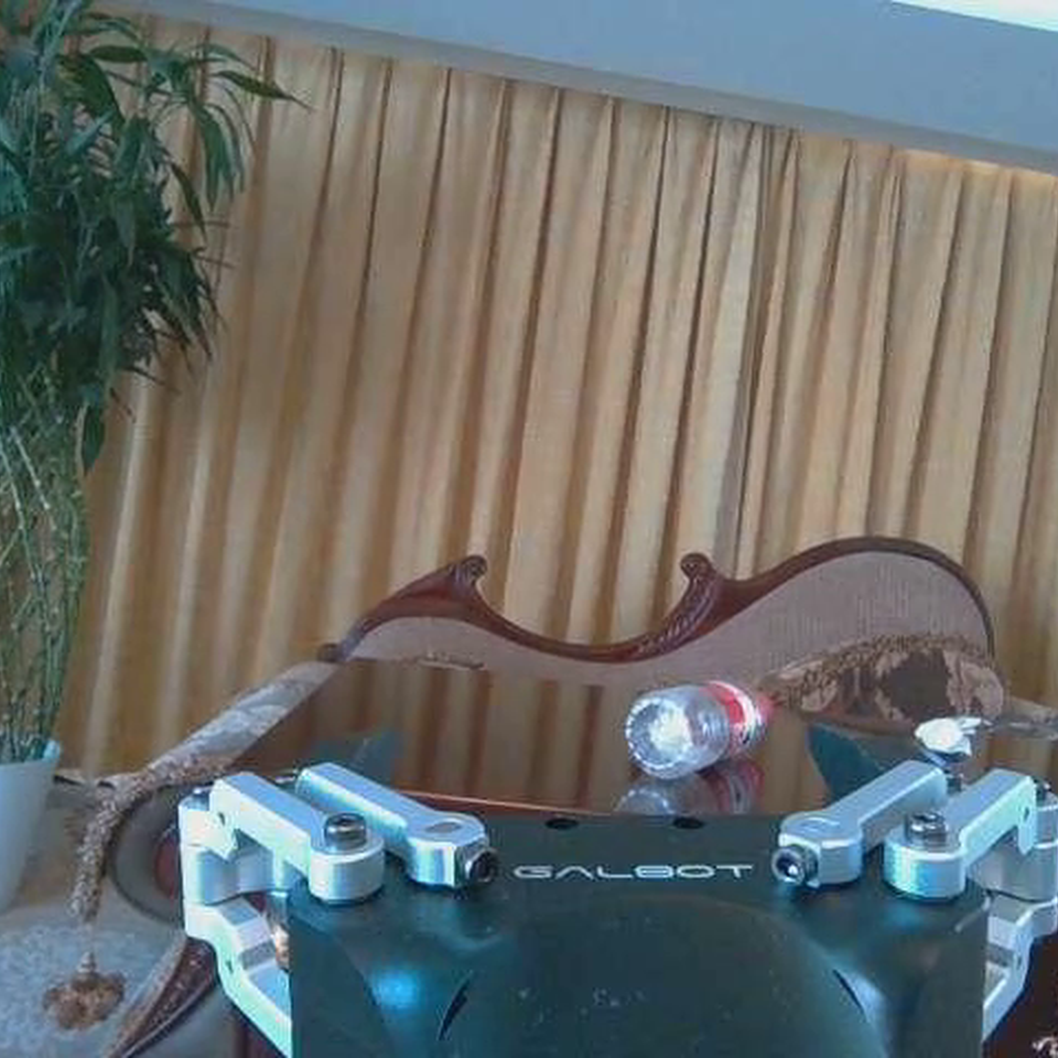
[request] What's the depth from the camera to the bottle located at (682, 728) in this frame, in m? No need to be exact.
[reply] 0.62 m
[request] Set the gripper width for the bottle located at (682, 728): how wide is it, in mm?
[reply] 59 mm
